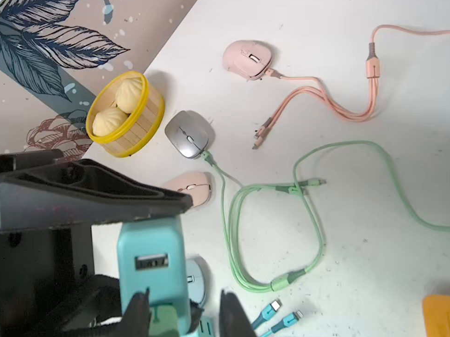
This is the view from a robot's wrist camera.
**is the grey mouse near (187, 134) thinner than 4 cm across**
No

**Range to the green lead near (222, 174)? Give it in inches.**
18.9 in

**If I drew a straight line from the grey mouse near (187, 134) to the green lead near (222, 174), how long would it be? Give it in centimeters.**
9.9 cm

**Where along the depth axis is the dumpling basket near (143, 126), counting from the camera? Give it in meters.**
0.603 m

